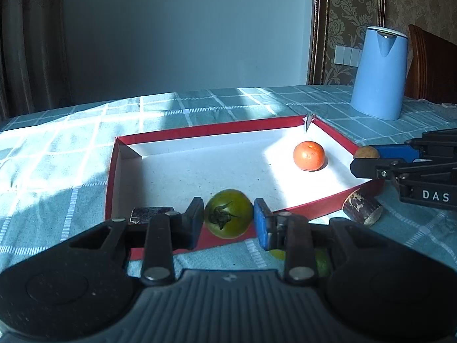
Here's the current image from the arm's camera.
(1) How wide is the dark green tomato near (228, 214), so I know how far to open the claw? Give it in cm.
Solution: ~3.1 cm.
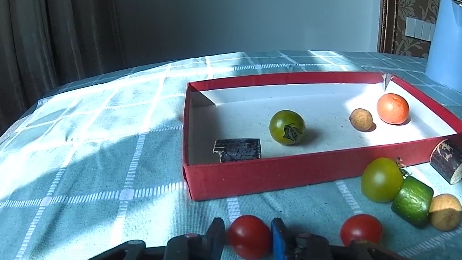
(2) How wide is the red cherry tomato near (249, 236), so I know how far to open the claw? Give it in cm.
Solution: ~2.7 cm.
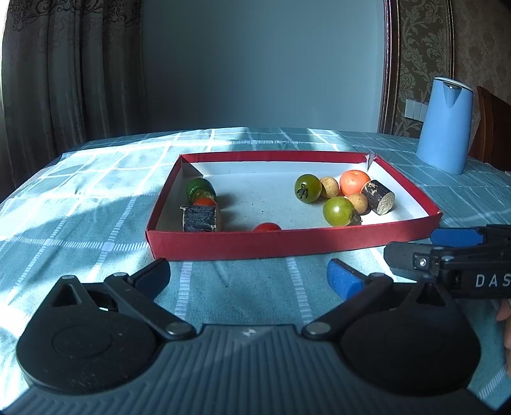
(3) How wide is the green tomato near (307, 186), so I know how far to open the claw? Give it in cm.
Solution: ~3.2 cm.
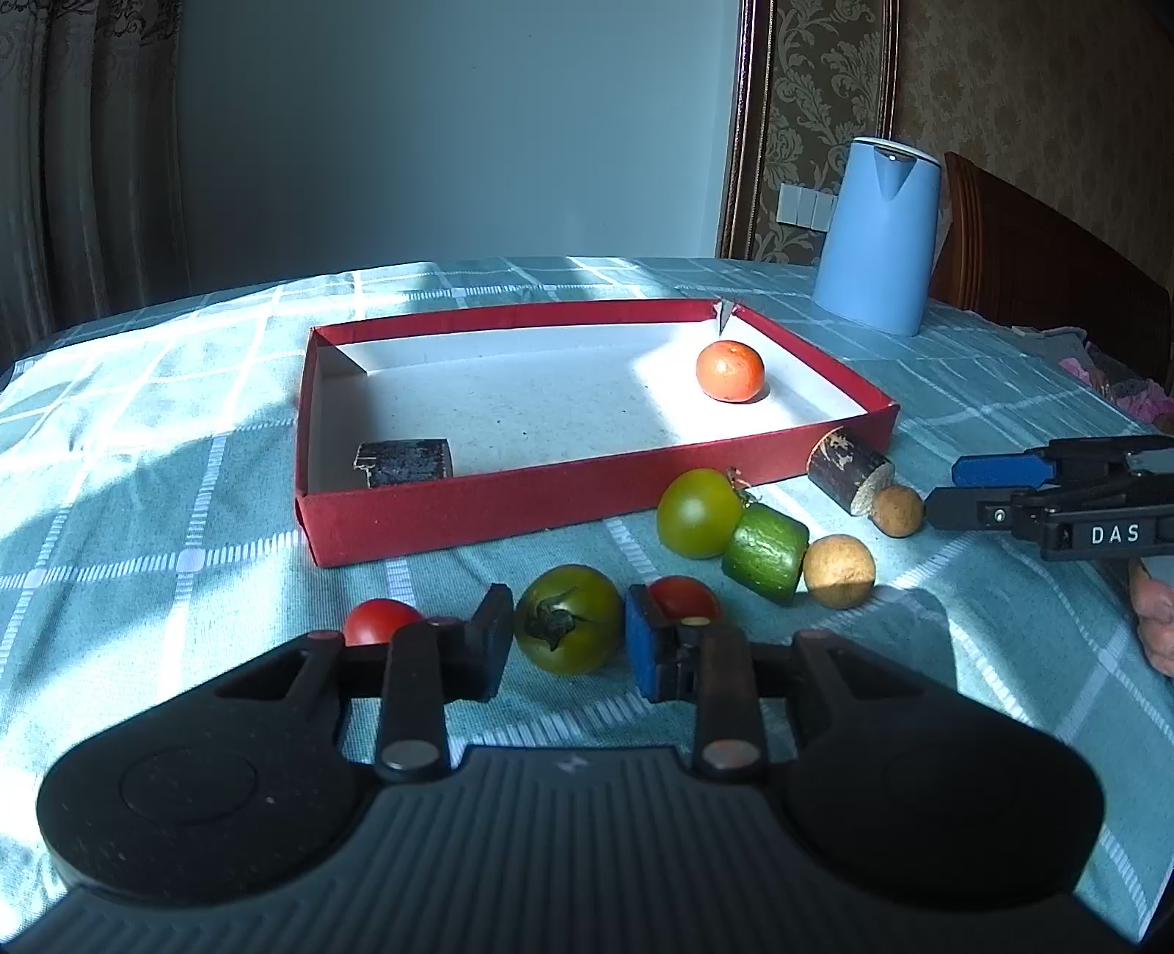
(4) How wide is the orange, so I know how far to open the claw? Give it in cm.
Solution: ~4.3 cm.
